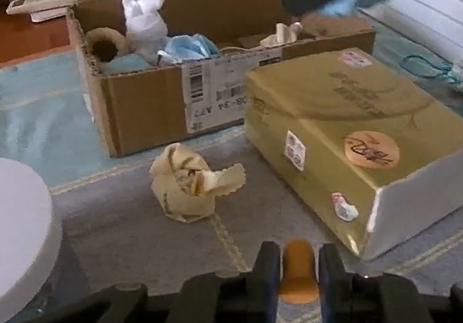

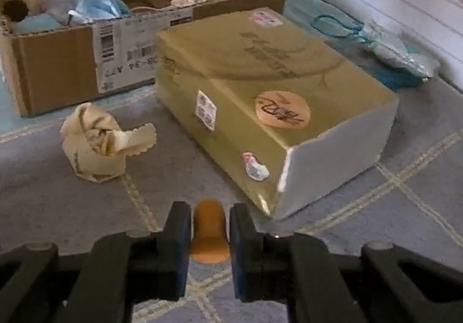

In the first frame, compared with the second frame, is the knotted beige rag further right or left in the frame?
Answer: right
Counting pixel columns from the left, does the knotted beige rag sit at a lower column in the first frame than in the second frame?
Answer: no
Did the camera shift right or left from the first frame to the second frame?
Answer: right
